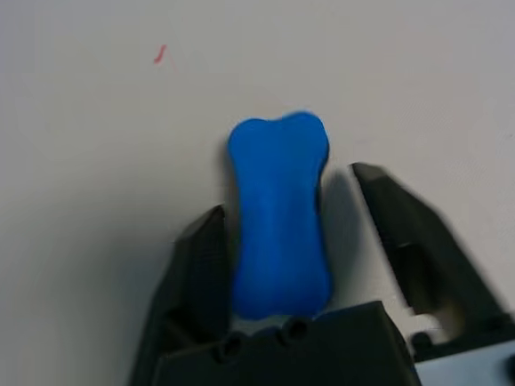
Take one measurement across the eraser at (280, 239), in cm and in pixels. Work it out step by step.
Real span ≈ 7.2 cm
Opposite edges: (276, 118), (284, 314)
Apparent span = √((284 - 276)² + (314 - 118)²) = 196 px
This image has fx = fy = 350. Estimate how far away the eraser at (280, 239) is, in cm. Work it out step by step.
Depth = focal length × real span / apparent span = 350 × 7.2 / 196 = 12.9 cm
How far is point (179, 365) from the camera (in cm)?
6.8
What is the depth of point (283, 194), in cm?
12.8
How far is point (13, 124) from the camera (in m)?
0.173
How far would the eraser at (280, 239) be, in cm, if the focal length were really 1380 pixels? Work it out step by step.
Depth = focal length × real span / apparent span = 1380 × 7.2 / 196 = 50.7 cm
